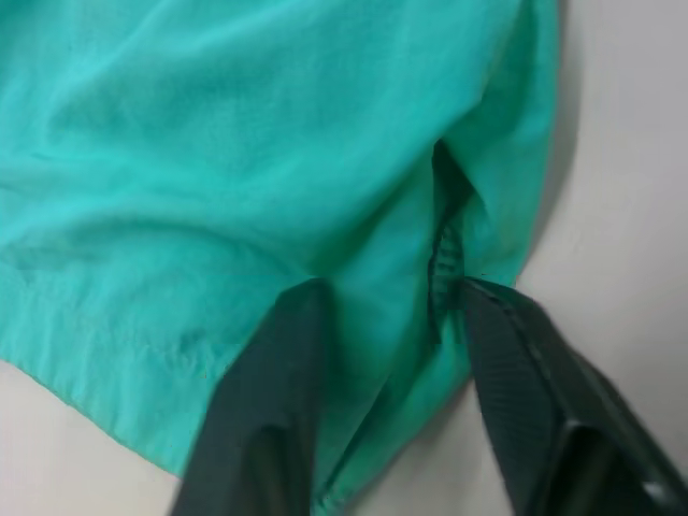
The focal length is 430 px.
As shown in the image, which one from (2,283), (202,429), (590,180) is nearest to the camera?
(202,429)

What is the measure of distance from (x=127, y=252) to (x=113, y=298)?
0.014m

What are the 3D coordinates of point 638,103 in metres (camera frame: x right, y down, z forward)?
(0.059, -0.031, 0.084)

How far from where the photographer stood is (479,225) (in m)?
0.089

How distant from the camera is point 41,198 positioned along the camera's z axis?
0.138 metres

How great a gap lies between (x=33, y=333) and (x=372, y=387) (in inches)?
4.75

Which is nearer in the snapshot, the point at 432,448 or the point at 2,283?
the point at 432,448

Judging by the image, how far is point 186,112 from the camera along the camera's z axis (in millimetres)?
104

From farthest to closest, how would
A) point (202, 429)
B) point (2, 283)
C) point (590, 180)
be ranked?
point (2, 283)
point (590, 180)
point (202, 429)

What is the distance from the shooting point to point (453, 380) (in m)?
0.090

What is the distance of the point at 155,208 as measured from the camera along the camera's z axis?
10.8 cm

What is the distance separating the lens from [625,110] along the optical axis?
84 mm

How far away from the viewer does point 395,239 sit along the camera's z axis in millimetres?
91

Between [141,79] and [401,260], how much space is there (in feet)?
0.264

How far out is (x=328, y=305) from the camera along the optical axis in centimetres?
8.8

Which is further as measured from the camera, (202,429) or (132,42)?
(132,42)

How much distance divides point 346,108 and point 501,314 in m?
0.050

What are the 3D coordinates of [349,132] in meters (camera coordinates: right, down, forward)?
(0.001, -0.025, 0.086)

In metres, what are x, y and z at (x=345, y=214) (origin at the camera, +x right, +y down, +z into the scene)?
(0.000, -0.009, 0.087)

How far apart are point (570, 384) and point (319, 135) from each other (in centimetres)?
6.4

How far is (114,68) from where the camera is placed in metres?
0.111

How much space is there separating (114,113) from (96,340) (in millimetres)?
64

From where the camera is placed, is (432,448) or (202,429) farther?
(432,448)
